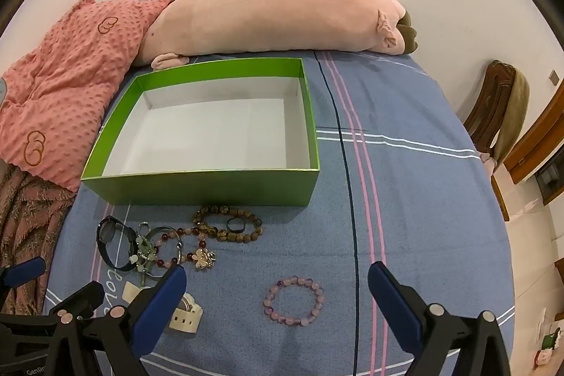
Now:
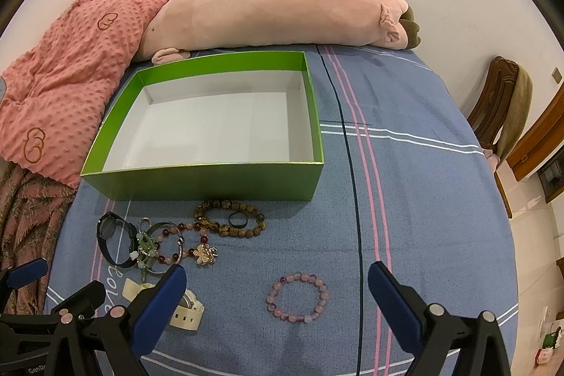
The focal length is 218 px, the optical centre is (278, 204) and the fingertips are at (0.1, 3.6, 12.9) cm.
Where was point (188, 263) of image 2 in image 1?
[187, 267]
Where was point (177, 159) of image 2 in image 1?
[176, 165]
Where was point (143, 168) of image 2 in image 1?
[143, 174]
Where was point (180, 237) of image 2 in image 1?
[179, 242]
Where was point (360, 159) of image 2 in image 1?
[357, 165]
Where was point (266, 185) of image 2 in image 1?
[264, 191]
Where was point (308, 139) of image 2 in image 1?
[304, 145]
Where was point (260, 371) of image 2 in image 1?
[257, 374]
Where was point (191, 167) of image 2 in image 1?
[190, 173]
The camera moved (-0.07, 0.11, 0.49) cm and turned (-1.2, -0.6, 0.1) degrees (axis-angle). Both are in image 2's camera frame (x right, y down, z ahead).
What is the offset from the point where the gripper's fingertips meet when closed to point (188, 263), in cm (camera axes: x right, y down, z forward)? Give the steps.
Same point in image 1: (187, 267)
Lens distortion: small
Without the rotation = (187, 267) rotated by (1.2, 0.6, -0.1) degrees = (190, 262)
Parallax in x = 190 - 188 = 2 px, too small to triangulate
Depth by eye ≈ 21.4 cm
Right of the camera ≈ -9.7 cm
Down from the camera ≈ 6.3 cm
Offset = (right, down, depth) - fingertips = (-9.7, 6.3, 21.4) - (0.1, 3.6, 12.9) = (-9.8, 2.7, 8.5) cm
If I closed now, would that point be between the fingertips? no
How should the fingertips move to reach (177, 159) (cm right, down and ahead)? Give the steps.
Same point in image 1: (176, 165)
Lens distortion: small
Without the rotation = (176, 165) rotated by (1.2, 0.6, -0.1) degrees = (178, 161)
Parallax in y = 161 - 159 = 2 px, too small to triangulate
Depth by eye ≈ 26.4 cm
Right of the camera ≈ -13.5 cm
Down from the camera ≈ -6.0 cm
Offset = (right, down, depth) - fingertips = (-13.5, -6.0, 26.4) - (0.1, 3.6, 12.9) = (-13.6, -9.6, 13.5) cm
If I closed now, would that point be between the fingertips? no
